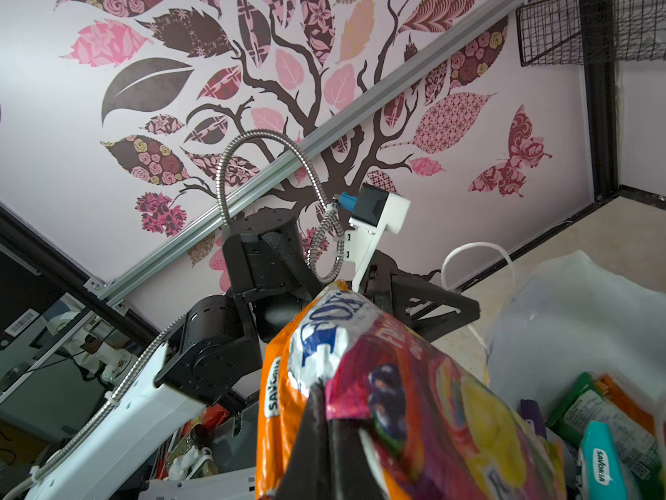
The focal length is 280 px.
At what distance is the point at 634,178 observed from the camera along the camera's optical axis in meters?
0.600

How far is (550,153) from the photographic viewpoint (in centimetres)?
60.6

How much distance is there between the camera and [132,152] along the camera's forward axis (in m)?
0.455

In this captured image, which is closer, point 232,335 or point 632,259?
point 232,335

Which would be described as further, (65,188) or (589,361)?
(65,188)

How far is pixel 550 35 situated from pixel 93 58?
28.91 inches

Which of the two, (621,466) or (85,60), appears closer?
(621,466)

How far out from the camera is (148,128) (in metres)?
0.444

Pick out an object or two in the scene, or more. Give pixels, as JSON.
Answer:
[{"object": "multicoloured packet", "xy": [436, 390]}]

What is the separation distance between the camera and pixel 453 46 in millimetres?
444

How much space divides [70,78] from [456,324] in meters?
0.601

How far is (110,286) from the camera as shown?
52.8 cm

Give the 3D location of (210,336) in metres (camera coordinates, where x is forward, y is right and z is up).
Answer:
(0.240, -0.105, -0.068)

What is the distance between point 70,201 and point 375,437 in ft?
2.040

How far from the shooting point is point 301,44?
1.412 feet

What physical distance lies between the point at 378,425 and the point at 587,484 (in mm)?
281

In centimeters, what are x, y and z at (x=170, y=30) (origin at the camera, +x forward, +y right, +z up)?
(39.2, -24.0, 30.3)

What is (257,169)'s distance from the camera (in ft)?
1.658
